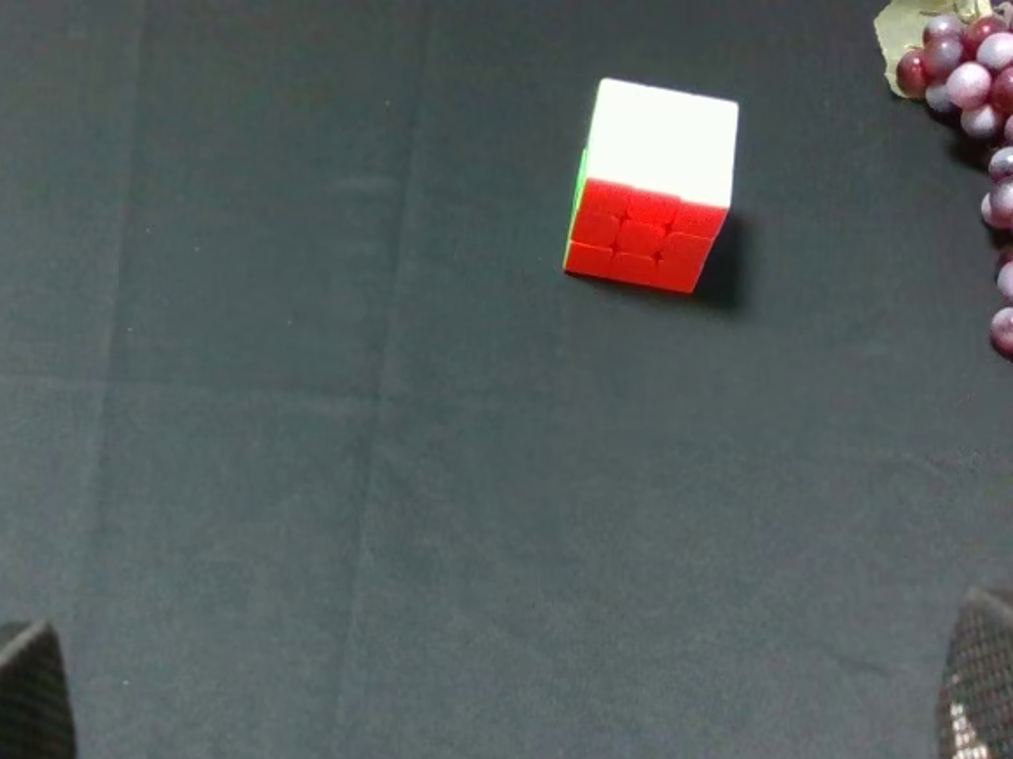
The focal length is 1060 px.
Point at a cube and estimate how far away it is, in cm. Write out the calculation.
Position in the image: (654, 191)
Opposite edges: (637, 283), (671, 91)
Span in pixels = √((671 − 637)² + (283 − 91)²) = 195 px
Actual span ≈ 7.7 cm
Distance from the camera = focal length × actual span / span in pixels = 1060 × 7.7 / 195 = 41.9 cm
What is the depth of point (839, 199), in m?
0.483
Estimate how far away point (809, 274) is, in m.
0.458
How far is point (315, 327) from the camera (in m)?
0.425
